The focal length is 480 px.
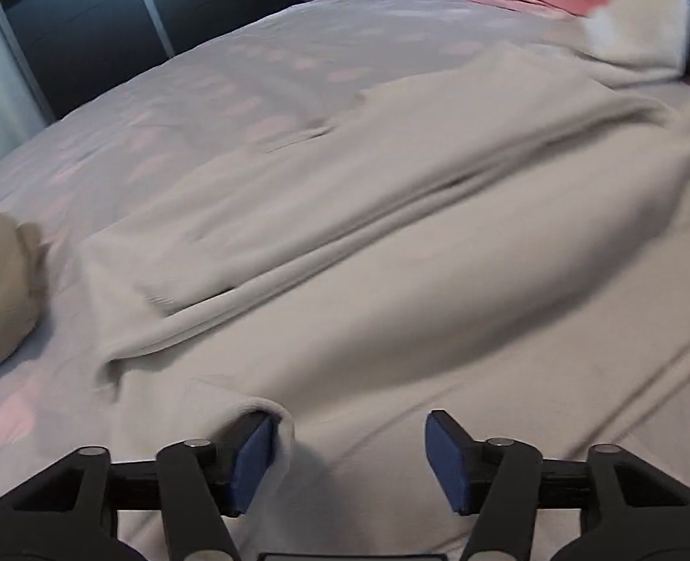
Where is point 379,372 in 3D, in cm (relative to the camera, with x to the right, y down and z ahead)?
(1.8, 4.7, 24.8)

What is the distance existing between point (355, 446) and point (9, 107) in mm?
2553

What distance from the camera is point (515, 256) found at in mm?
251

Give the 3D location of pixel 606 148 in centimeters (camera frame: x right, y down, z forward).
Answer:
(23.7, -12.4, 38.7)

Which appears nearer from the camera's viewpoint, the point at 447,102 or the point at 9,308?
the point at 9,308

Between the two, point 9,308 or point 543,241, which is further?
point 9,308

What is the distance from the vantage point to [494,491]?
0.079 meters

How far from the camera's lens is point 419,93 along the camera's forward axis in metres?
0.527

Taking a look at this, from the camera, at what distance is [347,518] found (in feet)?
0.656

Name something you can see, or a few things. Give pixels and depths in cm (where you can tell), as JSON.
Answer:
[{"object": "fabric", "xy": [278, 425]}, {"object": "pale beige garment", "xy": [414, 238], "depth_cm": 34.8}, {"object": "lilac bedsheet", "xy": [194, 89], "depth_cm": 91.7}]

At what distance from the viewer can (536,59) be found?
519mm

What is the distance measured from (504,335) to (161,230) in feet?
1.108

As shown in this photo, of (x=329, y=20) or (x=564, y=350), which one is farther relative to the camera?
(x=329, y=20)

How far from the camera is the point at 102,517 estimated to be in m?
0.070

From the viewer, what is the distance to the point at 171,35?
7.064 ft

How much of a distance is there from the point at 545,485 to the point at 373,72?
27.42 inches

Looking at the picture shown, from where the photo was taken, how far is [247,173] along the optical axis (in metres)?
0.478

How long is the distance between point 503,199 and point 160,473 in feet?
1.105
